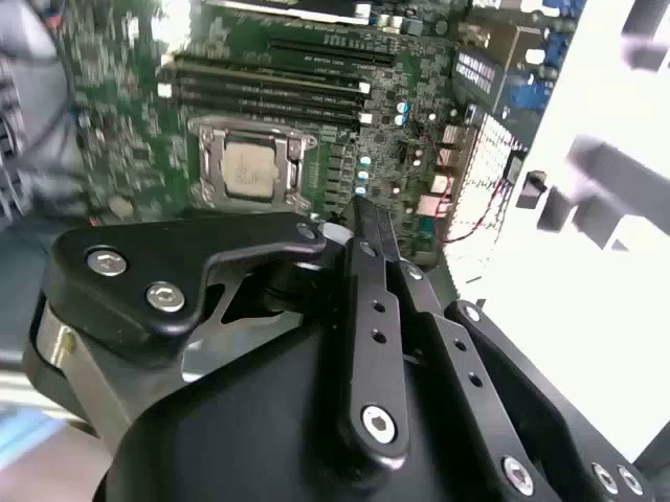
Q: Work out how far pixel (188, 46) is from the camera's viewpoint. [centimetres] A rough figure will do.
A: ~19 centimetres
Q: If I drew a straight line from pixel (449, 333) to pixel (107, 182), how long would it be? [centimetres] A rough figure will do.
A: ~21 centimetres
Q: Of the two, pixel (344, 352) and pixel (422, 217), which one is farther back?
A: pixel (422, 217)
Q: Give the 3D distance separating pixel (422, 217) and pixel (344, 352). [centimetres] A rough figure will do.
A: ~18 centimetres
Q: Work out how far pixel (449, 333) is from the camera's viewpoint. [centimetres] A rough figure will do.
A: ~10 centimetres
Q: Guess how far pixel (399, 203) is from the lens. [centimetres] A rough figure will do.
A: ~24 centimetres
